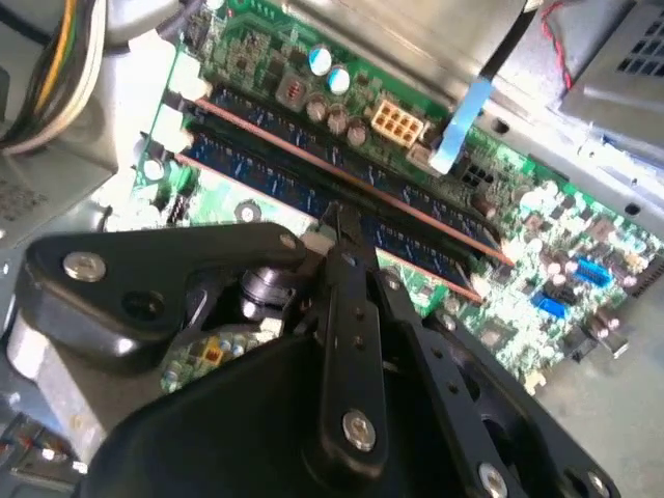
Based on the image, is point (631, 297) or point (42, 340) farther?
point (631, 297)

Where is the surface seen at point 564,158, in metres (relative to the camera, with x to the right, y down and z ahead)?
(0.110, -0.042, 0.191)

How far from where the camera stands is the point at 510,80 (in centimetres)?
17.6

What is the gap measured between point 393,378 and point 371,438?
2.7cm

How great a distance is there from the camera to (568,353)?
22.3cm

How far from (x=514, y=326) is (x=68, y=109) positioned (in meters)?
0.23

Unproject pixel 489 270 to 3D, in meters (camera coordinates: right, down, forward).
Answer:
(0.075, 0.010, 0.193)

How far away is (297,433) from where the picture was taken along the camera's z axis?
0.214ft

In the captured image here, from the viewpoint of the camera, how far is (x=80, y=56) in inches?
5.98

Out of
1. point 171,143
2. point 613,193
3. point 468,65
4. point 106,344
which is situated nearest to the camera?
point 106,344

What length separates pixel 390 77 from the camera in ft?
0.53

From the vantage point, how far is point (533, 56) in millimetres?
171

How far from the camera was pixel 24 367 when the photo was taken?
7.0 centimetres

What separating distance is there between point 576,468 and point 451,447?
3.2cm

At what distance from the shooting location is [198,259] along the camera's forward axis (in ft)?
0.28

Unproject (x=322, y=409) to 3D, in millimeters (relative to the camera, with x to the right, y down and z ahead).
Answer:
(-1, 25, 63)

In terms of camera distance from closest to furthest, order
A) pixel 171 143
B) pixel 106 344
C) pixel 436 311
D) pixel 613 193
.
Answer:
pixel 106 344, pixel 436 311, pixel 171 143, pixel 613 193

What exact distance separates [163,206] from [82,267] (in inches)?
4.74

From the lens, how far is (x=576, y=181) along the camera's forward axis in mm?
196

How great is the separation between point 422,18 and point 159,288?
152mm

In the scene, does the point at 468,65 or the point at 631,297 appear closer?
the point at 468,65

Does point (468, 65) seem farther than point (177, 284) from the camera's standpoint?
Yes
